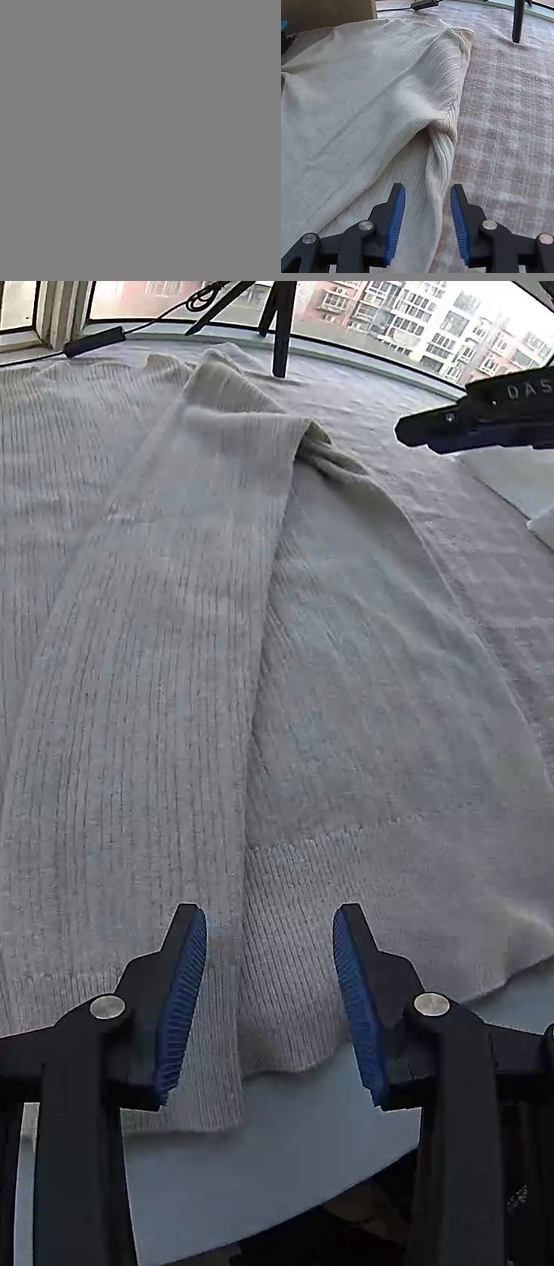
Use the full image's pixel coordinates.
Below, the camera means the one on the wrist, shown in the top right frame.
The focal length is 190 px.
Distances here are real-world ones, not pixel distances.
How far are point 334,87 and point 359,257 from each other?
27.3cm

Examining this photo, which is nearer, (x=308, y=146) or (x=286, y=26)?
(x=308, y=146)

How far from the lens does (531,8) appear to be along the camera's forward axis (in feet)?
1.080

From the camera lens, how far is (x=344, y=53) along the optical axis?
0.319 metres

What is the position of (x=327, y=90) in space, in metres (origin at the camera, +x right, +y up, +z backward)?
(-0.143, 0.073, -0.276)

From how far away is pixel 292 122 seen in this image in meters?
0.254

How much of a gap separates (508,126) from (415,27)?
0.261 metres

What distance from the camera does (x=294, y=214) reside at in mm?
187

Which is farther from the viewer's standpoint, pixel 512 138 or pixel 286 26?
pixel 286 26

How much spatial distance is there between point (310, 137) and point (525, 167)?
0.273 m

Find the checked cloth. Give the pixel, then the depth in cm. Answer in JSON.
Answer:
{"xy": [536, 118], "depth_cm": 21.1}

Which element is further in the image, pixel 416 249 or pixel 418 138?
pixel 418 138

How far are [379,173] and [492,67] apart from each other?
21.6 cm

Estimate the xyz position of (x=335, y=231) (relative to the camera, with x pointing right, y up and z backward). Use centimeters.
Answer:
(-8.9, -10.2, -17.5)

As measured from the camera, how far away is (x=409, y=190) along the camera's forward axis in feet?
0.630

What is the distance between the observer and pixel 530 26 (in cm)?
31.4

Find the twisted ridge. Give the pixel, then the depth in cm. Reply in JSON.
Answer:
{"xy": [440, 155], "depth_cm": 19.4}

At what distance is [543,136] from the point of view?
0.199 meters

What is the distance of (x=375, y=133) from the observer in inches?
8.91
